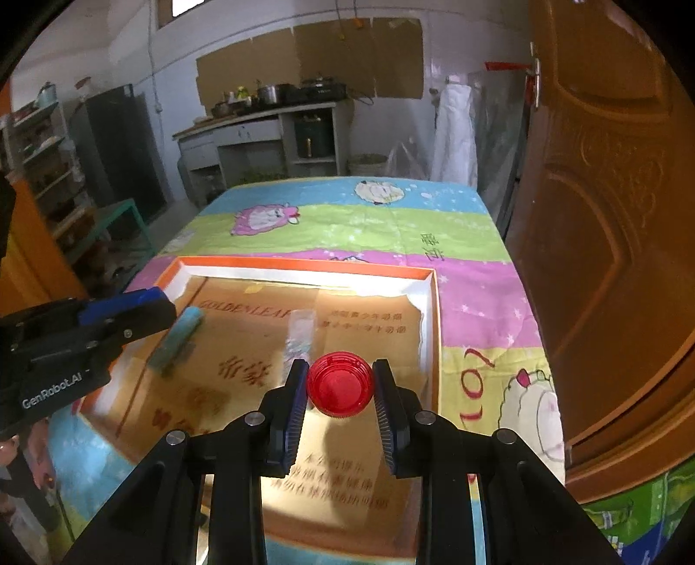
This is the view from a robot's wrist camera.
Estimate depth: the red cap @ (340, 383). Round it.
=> 0.11 metres
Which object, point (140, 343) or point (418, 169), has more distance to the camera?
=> Point (418, 169)
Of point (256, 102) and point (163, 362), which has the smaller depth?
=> Point (163, 362)
